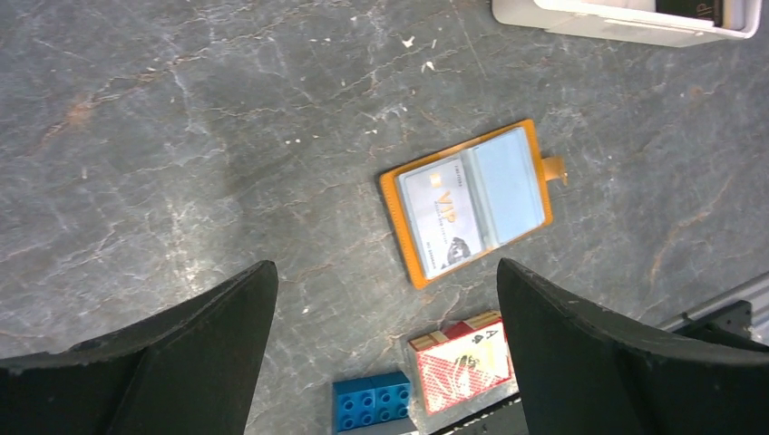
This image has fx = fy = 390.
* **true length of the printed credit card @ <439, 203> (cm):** 9
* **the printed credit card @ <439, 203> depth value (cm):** 33
